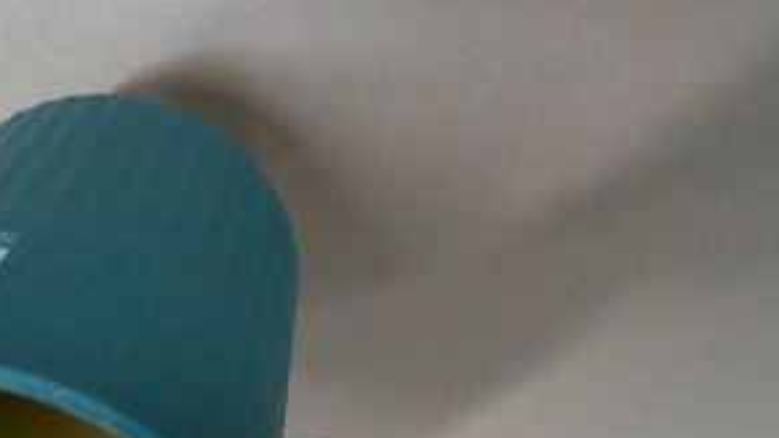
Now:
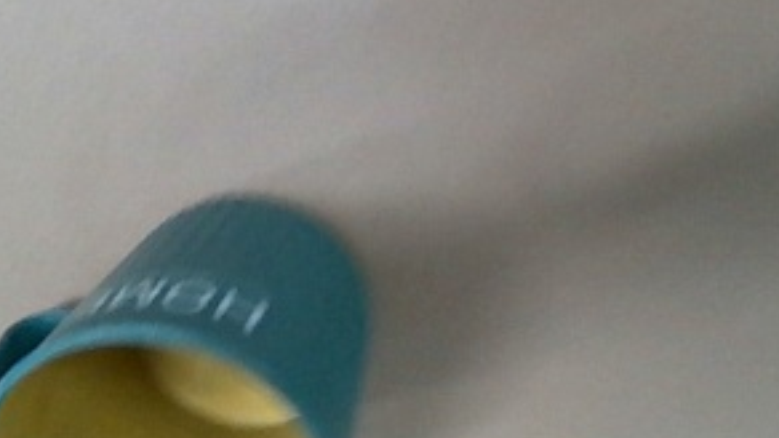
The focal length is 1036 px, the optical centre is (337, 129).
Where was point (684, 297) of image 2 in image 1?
[757, 114]
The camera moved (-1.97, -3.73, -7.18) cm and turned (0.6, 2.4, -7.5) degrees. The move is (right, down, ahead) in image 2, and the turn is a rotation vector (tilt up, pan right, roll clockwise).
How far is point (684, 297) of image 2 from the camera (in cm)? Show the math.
Match in image 1: (757, 114)
Lens distortion: small
Corrected for the turn = (757, 114) rotated by (-0.6, -2.4, 7.5) degrees = (705, 176)
Parallax in y = 176 − 297 = -121 px
Pixels from centre = 176 − 129 = 47 px
Depth = (focal length × move down − pixels from centre × move ahead) ÷ parallax = (1036 × (-3.73) − 47 × (-7.18)) ÷ (-121) = (-3864.28 − (-337.46)) ÷ (-121) = -3526.82 ÷ (-121) = 29.1 cm
